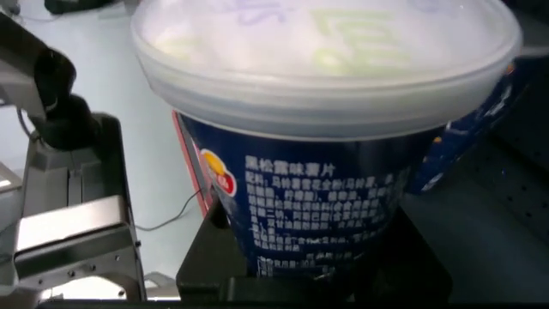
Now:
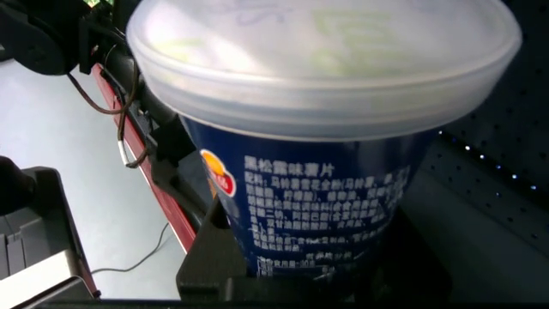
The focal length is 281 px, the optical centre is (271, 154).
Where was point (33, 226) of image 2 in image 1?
[93, 167]
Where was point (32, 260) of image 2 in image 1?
[88, 197]
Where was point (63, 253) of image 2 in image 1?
[116, 198]
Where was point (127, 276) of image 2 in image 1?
[150, 236]
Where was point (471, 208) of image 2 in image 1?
[542, 251]
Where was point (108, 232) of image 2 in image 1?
[139, 190]
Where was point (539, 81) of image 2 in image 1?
out of view
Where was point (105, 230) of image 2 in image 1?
[137, 187]
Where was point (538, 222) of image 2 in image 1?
out of view
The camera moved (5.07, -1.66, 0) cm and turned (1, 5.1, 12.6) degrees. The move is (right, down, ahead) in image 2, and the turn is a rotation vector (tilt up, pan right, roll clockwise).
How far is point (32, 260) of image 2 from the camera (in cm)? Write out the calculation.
Same point in image 1: (88, 197)
Lens distortion: small
Corrected for the turn = (88, 197) rotated by (-1, -5.1, -12.6) degrees = (65, 249)
Disparity in x = 65 - 32 = 33 px
Pixels from centre = 65 - 271 = -206 px
Depth = (focal length * move right - pixels from centre * move ahead) / disparity = (281 * 5.07 - (-206) * 0) / 33 = (1424.67 - 0) / 33 = 1424.67 / 33 = 43.2 cm
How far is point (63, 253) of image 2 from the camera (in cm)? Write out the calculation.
Same point in image 1: (116, 198)
Lens distortion: small
Corrected for the turn = (116, 198) rotated by (-1, -5.1, -12.6) degrees = (96, 243)
Disparity in x = 96 - 63 = 33 px
Pixels from centre = 96 - 271 = -175 px
Depth = (focal length * move right - pixels from centre * move ahead) / disparity = (281 * 5.07 - (-175) * 0) / 33 = (1424.67 - 0) / 33 = 1424.67 / 33 = 43.2 cm
